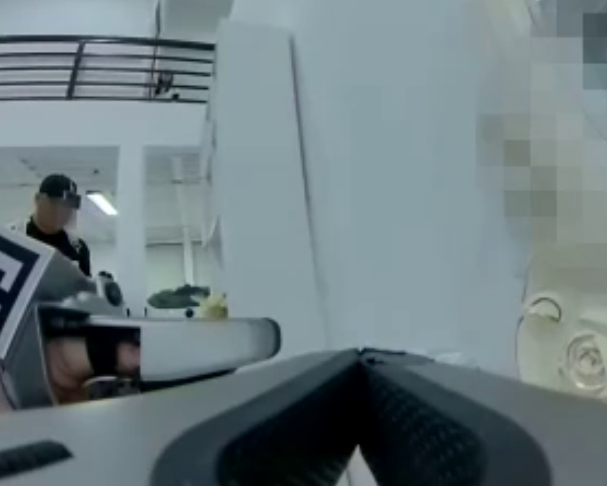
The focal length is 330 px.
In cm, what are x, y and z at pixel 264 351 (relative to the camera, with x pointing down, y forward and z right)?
(6.1, 18.6, -2.3)

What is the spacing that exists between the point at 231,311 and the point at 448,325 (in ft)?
1.834

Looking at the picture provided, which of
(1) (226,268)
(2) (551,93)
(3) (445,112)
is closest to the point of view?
(2) (551,93)

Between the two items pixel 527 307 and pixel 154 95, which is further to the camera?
pixel 154 95

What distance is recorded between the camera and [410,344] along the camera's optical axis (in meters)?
0.550

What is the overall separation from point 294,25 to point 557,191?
1079 millimetres

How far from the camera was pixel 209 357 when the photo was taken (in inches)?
7.09

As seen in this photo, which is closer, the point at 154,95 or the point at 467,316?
the point at 467,316

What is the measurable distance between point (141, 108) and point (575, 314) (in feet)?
11.483

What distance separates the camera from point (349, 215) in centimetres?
72.2

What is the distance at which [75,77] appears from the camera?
2.850 m

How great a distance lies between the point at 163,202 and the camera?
423.7 cm

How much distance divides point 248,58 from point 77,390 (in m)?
1.039

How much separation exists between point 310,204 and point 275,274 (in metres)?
0.220

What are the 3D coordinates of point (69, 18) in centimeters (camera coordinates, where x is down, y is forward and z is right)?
(-267.8, 326.7, -314.9)

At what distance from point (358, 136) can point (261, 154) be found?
36.4 centimetres

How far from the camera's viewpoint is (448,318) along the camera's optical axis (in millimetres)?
455

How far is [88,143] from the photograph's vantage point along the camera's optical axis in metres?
2.751

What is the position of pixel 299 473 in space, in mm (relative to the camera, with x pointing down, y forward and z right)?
(65, 87, -3)

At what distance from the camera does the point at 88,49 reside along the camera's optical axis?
116.78 inches

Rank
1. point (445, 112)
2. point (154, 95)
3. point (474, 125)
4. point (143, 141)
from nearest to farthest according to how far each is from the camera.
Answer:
1. point (474, 125)
2. point (445, 112)
3. point (143, 141)
4. point (154, 95)

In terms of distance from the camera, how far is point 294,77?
99.5 cm

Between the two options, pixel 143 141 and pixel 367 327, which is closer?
pixel 367 327
